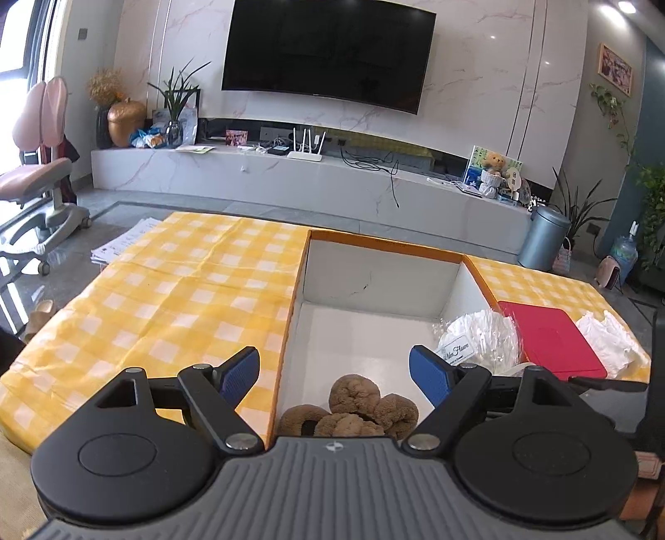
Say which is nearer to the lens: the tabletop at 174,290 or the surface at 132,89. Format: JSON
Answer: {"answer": "tabletop at 174,290"}
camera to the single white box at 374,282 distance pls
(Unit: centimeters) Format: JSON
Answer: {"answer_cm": 39}
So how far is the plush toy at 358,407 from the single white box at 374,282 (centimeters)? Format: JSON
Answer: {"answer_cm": 18}
